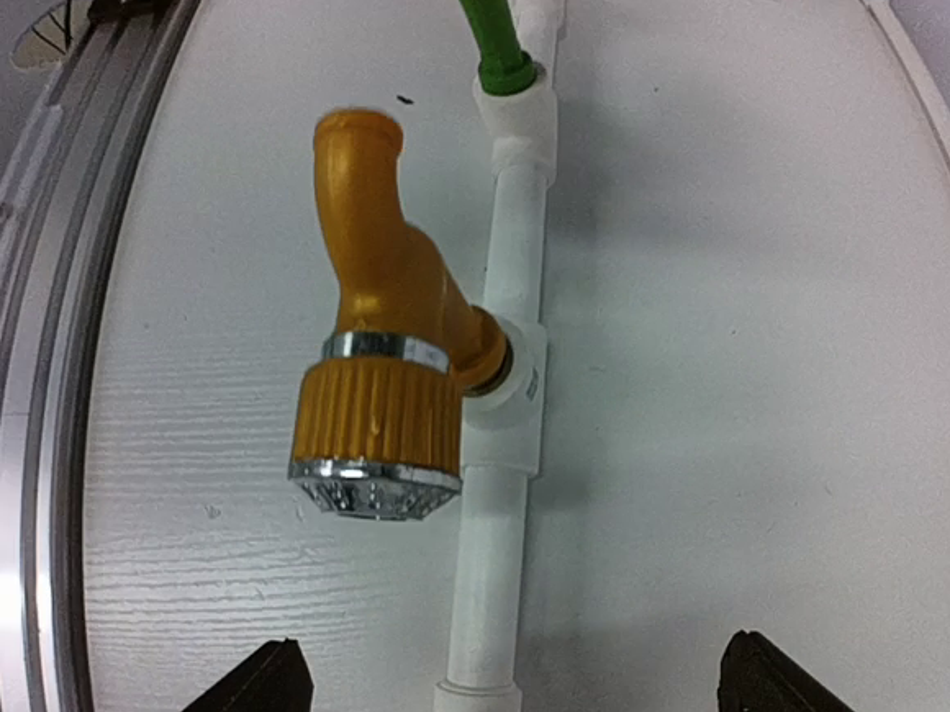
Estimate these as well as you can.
A scanner reads this picture one horizontal line at a time, beginning with the top line. Which of the brass faucet near (385, 321) or the green stem near (492, 33) does it reach first?
1. the brass faucet
2. the green stem
Answer: 2
If a sensor reports each object's distance from the lens in meters, which reading would be higher, the green stem near (492, 33) or the brass faucet near (385, 321)?
1. the green stem
2. the brass faucet
Answer: 1
If the brass faucet near (385, 321) were moved to exactly where the green stem near (492, 33) is, would it look smaller in the photo?
1. no
2. yes
Answer: 2
